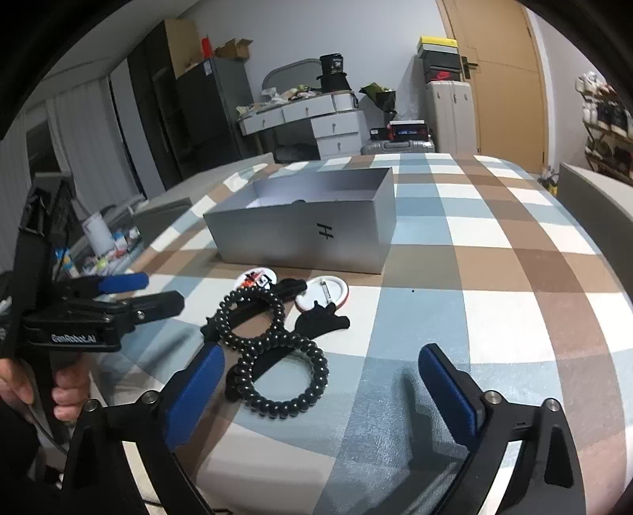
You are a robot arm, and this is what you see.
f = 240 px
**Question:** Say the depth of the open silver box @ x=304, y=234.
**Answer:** ~199 mm.

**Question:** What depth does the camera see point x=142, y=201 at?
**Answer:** ~1373 mm.

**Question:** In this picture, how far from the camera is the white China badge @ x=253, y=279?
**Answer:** ~217 mm.

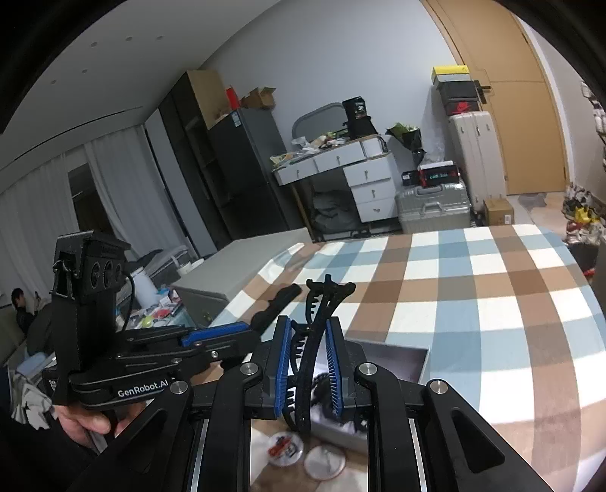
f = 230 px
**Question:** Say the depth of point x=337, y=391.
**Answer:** ~72 mm.

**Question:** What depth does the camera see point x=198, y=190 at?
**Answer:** ~2528 mm.

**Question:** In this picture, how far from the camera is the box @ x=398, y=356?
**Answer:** ~202 mm.

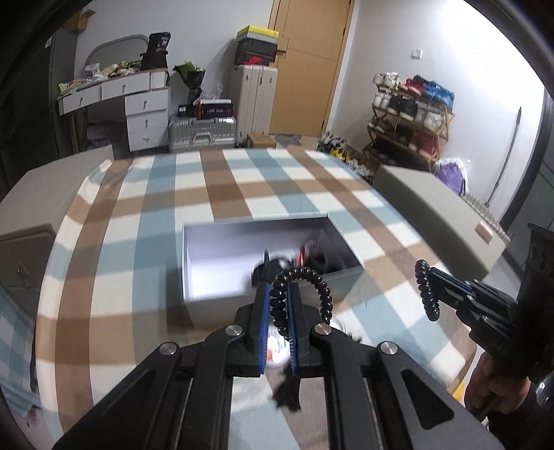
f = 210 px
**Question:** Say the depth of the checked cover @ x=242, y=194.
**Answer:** ~394 mm.

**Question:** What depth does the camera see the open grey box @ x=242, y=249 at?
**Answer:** ~269 mm.

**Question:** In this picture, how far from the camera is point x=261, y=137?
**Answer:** ~1517 mm.

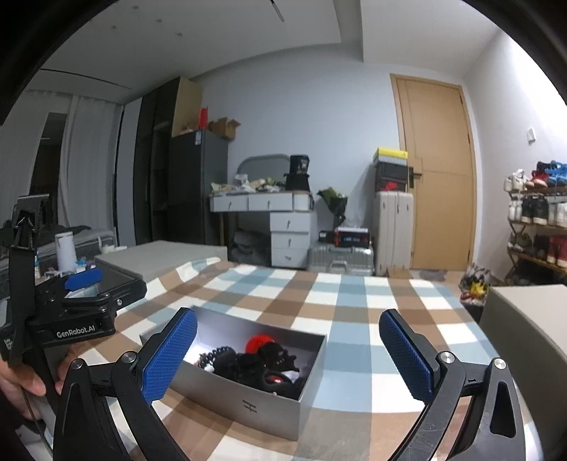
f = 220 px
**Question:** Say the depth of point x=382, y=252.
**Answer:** ~1562 mm.

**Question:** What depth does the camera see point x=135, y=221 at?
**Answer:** ~2364 mm.

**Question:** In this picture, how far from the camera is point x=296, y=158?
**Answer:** ~1710 mm.

